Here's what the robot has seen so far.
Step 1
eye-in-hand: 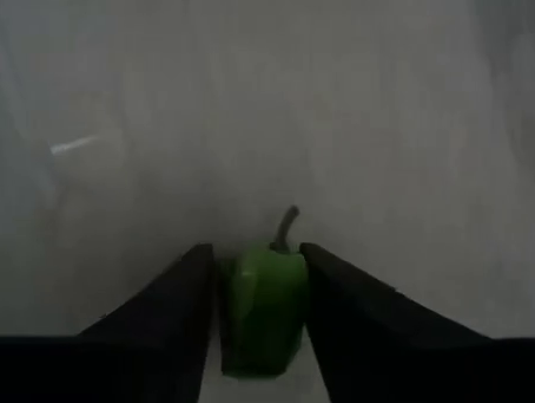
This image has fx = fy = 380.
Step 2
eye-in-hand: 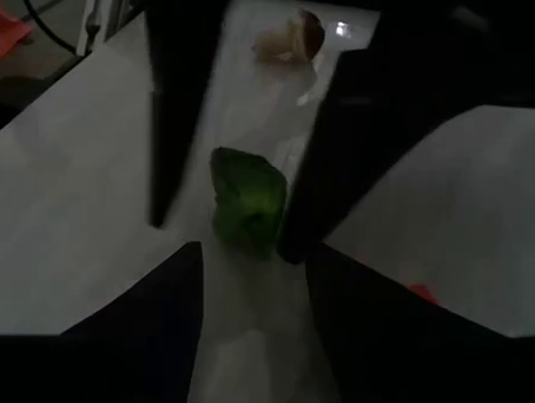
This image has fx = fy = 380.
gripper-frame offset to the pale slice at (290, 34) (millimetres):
26 to the right, 63 up, 128 forward
